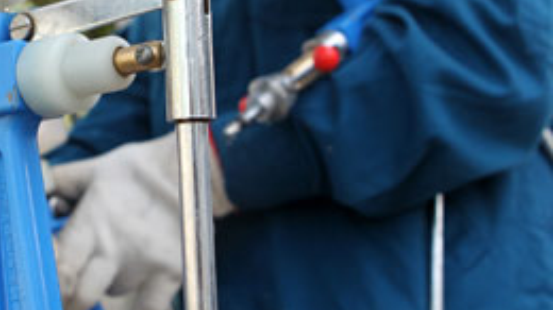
Tell me the depth offset from the white plastic nozzle at (69, 73) to point (492, 105).
A. 23.1 cm
B. 58.0 cm
C. 36.6 cm
D. 91.9 cm
Answer: C.
Tell me the depth offset from the metal rod at (196, 287) to point (505, 143).
A. 20.6 cm
B. 194.5 cm
C. 92.0 cm
D. 43.5 cm
Answer: D.
Is the separation between the gray work glove at (124, 234) and the camera under 83 cm?
A. Yes
B. No
Answer: B.
how far away is point (334, 109) from the camera in this shot
A. 158.4 cm
B. 110.0 cm
C. 76.4 cm
Answer: B.
Estimate the camera's range to point (254, 18).
A. 124.8 cm
B. 184.8 cm
C. 84.3 cm
D. 57.0 cm
Answer: A.
